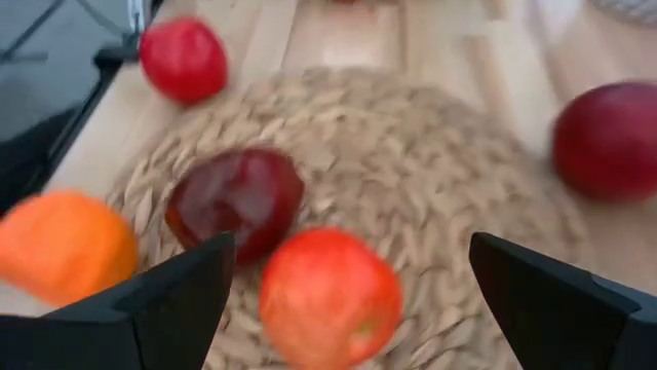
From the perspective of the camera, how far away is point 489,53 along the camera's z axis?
1.149 ft

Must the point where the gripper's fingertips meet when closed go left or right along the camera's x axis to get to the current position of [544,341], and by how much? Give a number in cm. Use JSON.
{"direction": "right", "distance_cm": 4.1}

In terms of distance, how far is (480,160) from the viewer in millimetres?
270

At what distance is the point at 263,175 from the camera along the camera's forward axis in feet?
0.670

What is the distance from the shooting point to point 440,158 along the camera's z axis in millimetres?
274

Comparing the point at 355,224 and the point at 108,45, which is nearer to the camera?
the point at 355,224

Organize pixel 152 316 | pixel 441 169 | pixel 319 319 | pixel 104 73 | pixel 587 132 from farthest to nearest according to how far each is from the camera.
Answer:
pixel 104 73, pixel 441 169, pixel 587 132, pixel 319 319, pixel 152 316

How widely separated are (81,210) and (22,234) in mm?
29

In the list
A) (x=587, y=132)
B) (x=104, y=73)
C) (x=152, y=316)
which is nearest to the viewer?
(x=152, y=316)

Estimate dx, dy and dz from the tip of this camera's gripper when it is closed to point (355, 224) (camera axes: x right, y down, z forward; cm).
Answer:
(1.1, 1.0, 13.9)

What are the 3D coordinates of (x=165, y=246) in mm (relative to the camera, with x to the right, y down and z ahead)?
(-121, 45, 250)

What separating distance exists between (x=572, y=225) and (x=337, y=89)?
0.738 ft

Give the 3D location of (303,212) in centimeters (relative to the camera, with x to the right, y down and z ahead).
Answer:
(-1.8, 2.0, 25.7)

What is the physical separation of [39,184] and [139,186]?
0.357 feet

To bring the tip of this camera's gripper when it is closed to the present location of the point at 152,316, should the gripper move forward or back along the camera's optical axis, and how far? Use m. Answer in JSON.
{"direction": "back", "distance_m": 0.048}

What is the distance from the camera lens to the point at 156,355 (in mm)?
63

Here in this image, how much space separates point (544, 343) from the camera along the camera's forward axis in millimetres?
78

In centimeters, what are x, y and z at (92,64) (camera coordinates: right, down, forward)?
(-28.4, -14.8, 40.0)

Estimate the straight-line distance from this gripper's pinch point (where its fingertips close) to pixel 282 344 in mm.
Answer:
77

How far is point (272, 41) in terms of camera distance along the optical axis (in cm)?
39.3

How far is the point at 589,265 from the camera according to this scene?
0.733 feet

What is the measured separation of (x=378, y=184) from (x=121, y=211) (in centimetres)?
21.0

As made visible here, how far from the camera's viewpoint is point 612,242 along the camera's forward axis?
23.5 centimetres

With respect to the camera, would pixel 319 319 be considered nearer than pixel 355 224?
Yes

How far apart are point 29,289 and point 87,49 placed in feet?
1.188

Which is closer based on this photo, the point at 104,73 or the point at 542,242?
the point at 542,242

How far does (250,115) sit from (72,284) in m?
0.193
